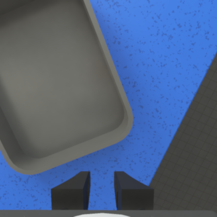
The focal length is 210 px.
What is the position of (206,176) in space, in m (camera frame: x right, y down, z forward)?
(0.503, 0.351, 1.080)

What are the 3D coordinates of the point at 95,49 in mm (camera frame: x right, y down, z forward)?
(-16, -68, 236)

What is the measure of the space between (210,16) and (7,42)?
0.234m

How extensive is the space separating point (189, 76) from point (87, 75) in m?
0.122

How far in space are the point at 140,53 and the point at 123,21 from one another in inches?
1.62

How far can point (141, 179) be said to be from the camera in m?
0.268

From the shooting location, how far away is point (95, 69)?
24.0 centimetres

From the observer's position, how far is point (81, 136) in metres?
0.252

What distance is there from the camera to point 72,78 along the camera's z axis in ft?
0.789

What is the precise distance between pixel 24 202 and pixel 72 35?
22.1 cm

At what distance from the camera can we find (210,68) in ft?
3.251

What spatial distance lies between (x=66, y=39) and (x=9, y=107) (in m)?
0.106

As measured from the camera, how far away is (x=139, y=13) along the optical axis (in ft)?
0.773

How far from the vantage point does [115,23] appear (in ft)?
0.774

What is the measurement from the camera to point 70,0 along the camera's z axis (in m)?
0.227

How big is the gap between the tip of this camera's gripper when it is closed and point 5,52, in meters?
0.184

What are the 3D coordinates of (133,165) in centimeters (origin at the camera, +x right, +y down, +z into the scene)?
(3.1, 7.3, 26.5)

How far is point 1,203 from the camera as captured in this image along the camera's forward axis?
0.869 feet

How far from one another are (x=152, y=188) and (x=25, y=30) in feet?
3.395
